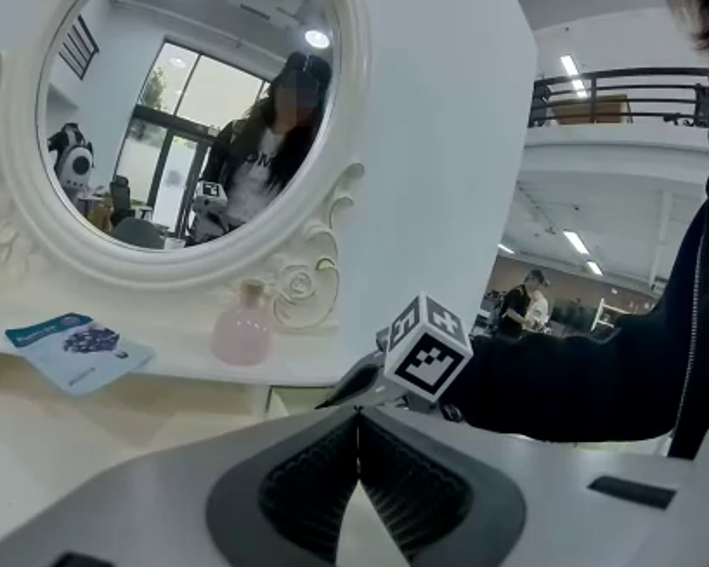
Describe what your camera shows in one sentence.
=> A gripper points toward a white dressing table with an ornate mirror, a pink bottle and a flat packet, while a dark-sleeved arm and a cube with black-and-white markers are on the right and people stand in the background.
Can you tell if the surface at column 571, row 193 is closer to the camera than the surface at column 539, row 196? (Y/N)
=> Y
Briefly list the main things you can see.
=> Mirror, pink bottle, flat packet, marker cube, people, railing
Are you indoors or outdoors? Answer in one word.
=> Indoors
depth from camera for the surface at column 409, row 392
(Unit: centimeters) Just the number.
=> 25.5
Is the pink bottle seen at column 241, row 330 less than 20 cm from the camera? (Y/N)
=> N
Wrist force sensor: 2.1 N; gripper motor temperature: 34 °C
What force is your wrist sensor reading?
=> My wrist force sensor reads 2.1 N.
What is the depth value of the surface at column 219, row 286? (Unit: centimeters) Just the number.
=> 36.5
